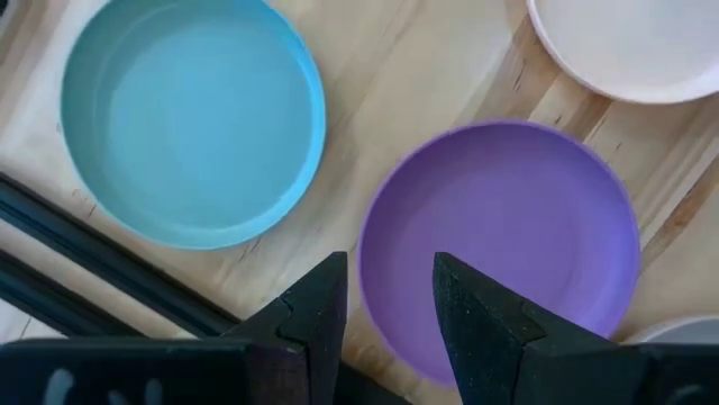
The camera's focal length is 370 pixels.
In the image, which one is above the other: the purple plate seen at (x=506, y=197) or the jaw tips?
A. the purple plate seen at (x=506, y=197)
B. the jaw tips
A. the purple plate seen at (x=506, y=197)

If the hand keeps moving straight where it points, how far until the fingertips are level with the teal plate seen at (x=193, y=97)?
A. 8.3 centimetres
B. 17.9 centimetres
B. 17.9 centimetres

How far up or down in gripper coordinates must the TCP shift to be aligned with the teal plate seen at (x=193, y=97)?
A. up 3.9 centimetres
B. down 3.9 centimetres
A. up 3.9 centimetres

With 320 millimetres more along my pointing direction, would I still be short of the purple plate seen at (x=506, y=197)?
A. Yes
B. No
B. No

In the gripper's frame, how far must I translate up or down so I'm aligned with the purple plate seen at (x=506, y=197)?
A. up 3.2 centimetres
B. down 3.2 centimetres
B. down 3.2 centimetres

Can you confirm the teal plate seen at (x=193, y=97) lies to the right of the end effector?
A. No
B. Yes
A. No

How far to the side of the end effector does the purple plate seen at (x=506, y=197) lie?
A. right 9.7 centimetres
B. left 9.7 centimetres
A. right 9.7 centimetres

